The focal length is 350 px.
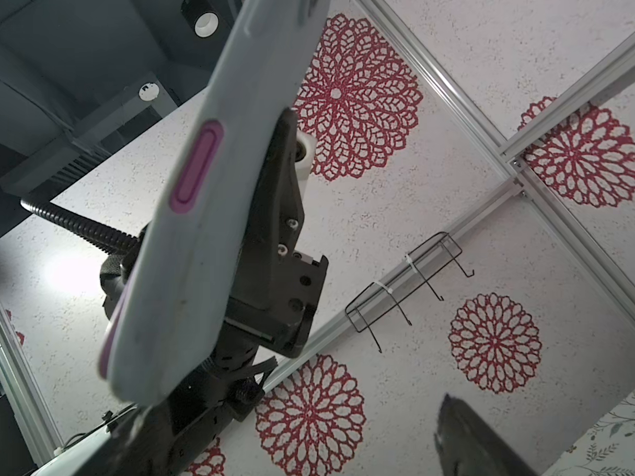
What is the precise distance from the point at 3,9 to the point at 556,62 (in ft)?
9.877

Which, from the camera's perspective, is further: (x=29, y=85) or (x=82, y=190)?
(x=29, y=85)

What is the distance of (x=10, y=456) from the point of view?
745 mm

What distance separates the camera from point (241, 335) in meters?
0.175

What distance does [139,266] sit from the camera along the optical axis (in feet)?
0.244

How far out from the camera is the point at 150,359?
0.074 meters

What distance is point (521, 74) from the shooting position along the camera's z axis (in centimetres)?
59.2

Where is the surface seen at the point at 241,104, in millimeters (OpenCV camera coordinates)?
(-18, -30, 81)

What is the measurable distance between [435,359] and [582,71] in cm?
50.2

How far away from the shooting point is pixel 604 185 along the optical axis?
59.1 centimetres

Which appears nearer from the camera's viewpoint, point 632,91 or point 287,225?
point 287,225

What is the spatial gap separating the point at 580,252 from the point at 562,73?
33.3 centimetres

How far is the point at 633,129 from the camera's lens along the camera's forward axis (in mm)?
499

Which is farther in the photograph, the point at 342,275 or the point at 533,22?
the point at 342,275

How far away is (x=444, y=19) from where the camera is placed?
0.660 metres

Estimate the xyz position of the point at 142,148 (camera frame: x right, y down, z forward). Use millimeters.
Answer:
(-396, -190, 769)

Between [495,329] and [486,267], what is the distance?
0.369 ft

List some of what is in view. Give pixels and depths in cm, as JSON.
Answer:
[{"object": "magenta side button", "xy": [198, 174], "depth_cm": 7.8}]
